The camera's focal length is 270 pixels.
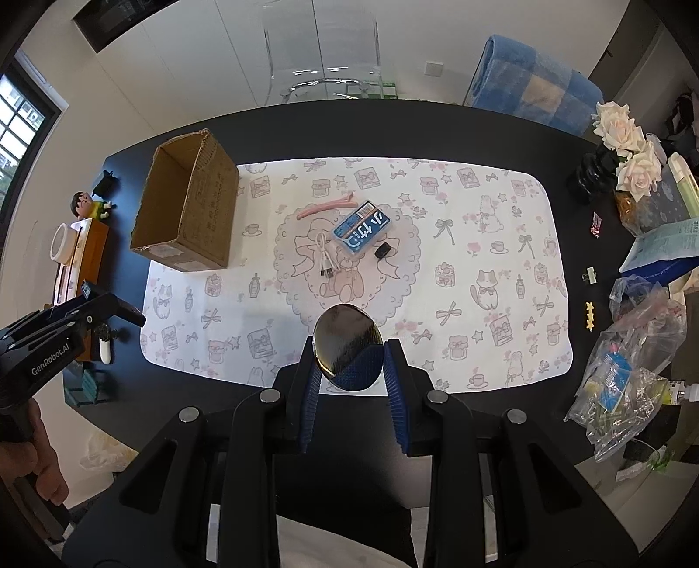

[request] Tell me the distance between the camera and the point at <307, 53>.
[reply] 949 mm.
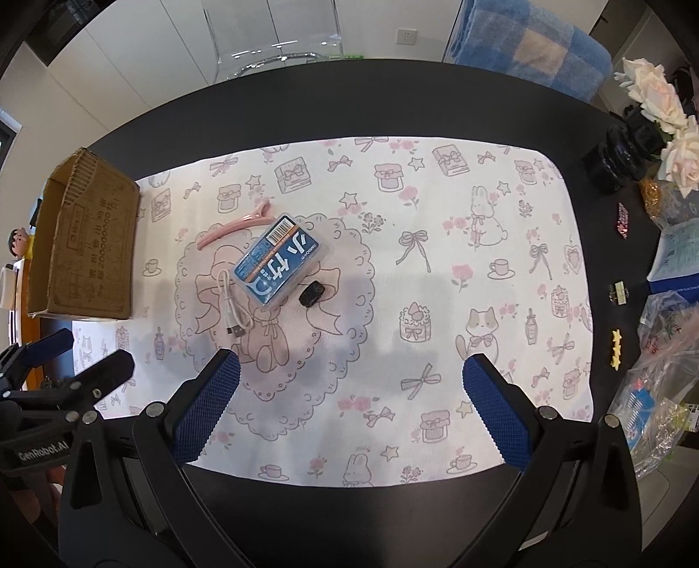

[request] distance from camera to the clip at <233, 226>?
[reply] 265 mm.
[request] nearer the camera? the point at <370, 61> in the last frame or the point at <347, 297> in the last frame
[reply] The point at <347, 297> in the last frame.
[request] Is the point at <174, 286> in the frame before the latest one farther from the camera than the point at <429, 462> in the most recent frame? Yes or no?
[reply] Yes.
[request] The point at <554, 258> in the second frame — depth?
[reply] 255 mm.
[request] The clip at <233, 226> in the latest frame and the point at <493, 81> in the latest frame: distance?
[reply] 446 mm.
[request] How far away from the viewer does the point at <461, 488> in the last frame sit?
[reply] 216 mm.
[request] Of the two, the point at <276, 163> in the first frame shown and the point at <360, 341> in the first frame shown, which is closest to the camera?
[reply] The point at <360, 341> in the first frame shown.
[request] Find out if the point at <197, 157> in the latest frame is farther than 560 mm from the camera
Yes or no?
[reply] No.
